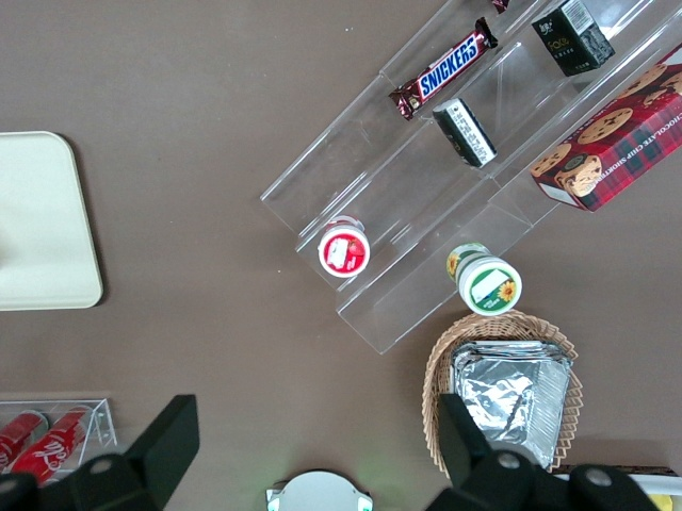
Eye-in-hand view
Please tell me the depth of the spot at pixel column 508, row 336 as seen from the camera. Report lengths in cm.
Approximately 60.6 centimetres.
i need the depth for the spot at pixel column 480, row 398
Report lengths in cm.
The camera is 59.4 centimetres from the spot at pixel column 480, row 398.
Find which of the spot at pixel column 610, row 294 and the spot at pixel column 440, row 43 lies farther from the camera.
The spot at pixel column 610, row 294 sits farther back.
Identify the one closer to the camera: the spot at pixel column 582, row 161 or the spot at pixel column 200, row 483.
The spot at pixel column 582, row 161 sits closer.
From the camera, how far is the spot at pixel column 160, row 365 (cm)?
The spot at pixel column 160, row 365 sits about 65.1 centimetres away.
